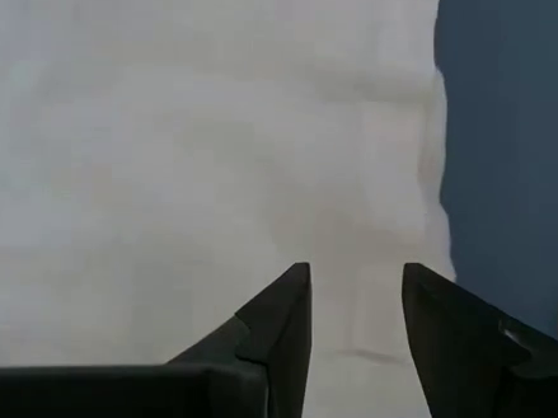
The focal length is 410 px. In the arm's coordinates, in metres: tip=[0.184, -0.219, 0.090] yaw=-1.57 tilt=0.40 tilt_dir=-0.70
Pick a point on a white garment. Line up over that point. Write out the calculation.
White garment: pixel (186, 140)
Where the gripper would land: (293, 246)
Gap right in the picture ~ -0.047 m
Gap up in the picture ~ 0.048 m
Picture right, in the arm's axes = (cos(yaw), sin(yaw)) = (cos(-1.57), sin(-1.57)) = (0.001, -1.000)
Picture up, in the arm's axes = (-sin(yaw), cos(yaw)) = (1.000, 0.001)
Move = gap right * picture right + gap up * picture up = -0.047 * (0.001, -1.000) + 0.048 * (1.000, 0.001) = (0.048, 0.047) m
Goal = tip + move = (0.184, -0.219) + (0.048, 0.047) = (0.232, -0.172) m
Distance to move = sqrt(0.048**2 + 0.047**2) = 0.067 m
Lined up before moving (within 0.02 m)? 0.067 >= 0.02, so no
